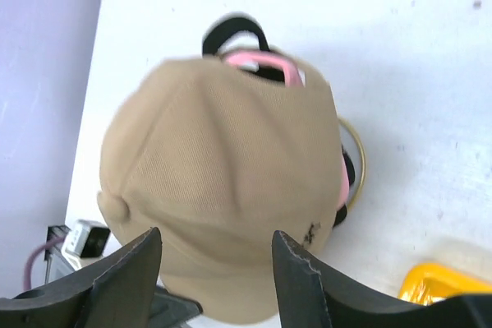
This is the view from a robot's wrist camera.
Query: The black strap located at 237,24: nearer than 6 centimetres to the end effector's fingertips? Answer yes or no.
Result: no
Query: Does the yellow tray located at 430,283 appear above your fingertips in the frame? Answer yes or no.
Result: no
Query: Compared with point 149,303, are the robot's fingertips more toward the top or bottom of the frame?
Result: top
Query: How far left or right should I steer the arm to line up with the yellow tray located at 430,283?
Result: 17.4 centimetres right
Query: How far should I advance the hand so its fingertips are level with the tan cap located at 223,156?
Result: 5.3 centimetres
